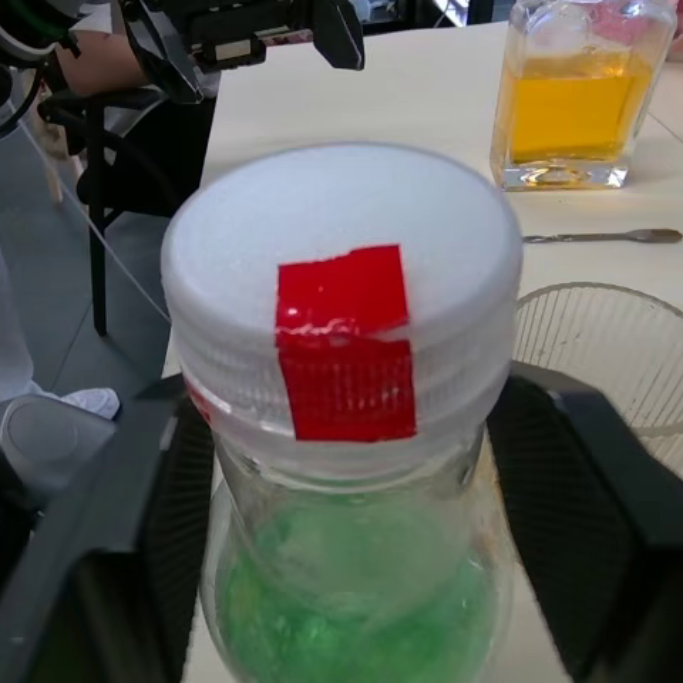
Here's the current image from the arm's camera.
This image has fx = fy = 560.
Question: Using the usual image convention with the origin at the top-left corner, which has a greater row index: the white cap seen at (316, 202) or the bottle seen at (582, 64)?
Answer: the white cap

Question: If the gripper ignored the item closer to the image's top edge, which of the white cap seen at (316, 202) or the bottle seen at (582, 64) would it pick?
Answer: the white cap

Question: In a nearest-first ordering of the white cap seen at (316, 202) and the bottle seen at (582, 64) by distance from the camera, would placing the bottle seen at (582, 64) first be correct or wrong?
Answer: wrong

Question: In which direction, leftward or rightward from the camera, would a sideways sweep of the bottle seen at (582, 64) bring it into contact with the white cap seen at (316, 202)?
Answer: leftward

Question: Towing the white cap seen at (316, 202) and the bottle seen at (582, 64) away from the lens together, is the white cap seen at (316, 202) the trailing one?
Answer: yes

